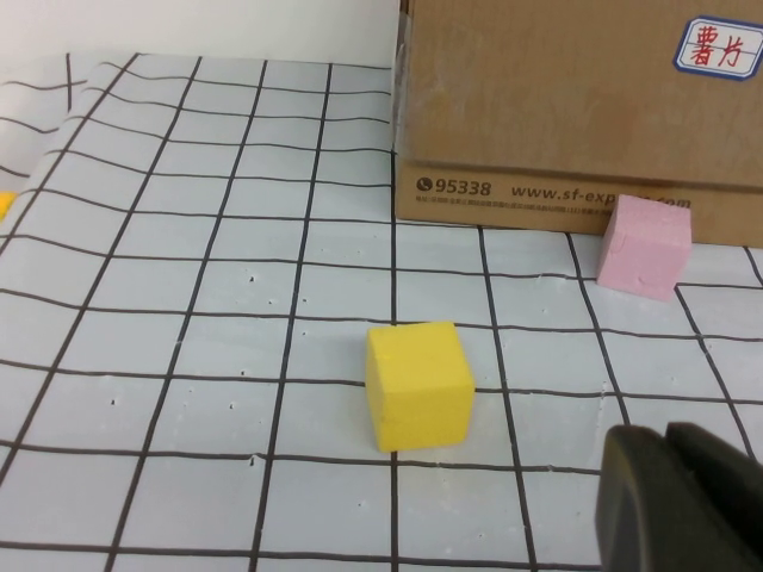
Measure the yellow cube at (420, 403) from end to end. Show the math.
Real size ≈ 5.2 cm
Edge pixels: (413, 323), (425, 447)
Size in pixels = √((425 − 413)² + (447 − 323)²) = 125 px
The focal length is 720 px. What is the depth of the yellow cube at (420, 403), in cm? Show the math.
Distance from the camera = focal length × real size ÷ size in pixels = 720 × 5.2 ÷ 125 = 30.0 cm
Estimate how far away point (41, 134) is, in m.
0.492
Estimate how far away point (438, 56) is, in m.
0.346
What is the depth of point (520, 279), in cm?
39.0
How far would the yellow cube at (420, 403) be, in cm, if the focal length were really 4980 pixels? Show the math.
Distance from the camera = focal length × real size ÷ size in pixels = 4980 × 5.2 ÷ 125 = 207.2 cm
